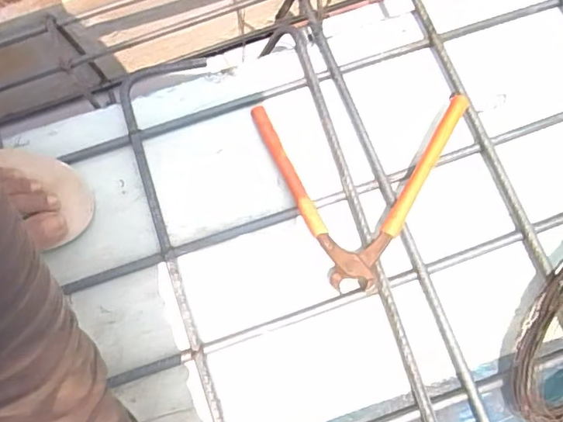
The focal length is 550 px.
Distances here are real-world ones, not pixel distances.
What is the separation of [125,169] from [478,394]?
1.334ft

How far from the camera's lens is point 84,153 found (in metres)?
0.575

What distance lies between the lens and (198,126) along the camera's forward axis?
586 mm

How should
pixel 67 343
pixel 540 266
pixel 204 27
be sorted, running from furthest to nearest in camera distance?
pixel 204 27
pixel 540 266
pixel 67 343

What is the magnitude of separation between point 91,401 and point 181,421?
0.706ft

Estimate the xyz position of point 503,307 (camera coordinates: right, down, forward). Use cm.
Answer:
(21.2, 9.2, 52.1)

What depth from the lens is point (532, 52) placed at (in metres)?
0.612

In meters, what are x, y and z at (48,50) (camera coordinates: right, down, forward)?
(-0.255, -0.176, 0.597)

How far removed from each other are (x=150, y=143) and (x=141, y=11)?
15.4 centimetres

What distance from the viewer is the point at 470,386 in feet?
1.598

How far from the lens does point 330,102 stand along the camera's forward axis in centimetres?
60.9

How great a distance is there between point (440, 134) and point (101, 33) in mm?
395

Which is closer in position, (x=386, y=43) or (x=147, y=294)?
(x=147, y=294)

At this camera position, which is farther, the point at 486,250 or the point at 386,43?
the point at 386,43

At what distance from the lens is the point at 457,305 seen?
1.704 feet

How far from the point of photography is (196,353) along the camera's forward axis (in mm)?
500

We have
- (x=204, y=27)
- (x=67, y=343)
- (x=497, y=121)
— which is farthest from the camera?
(x=204, y=27)

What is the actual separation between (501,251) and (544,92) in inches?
7.59

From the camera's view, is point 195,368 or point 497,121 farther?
point 497,121

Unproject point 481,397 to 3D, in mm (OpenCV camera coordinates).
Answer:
(178, 166, 487)

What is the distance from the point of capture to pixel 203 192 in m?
0.567

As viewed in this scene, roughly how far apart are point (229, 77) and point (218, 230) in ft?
0.578

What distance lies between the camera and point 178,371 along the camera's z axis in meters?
0.516
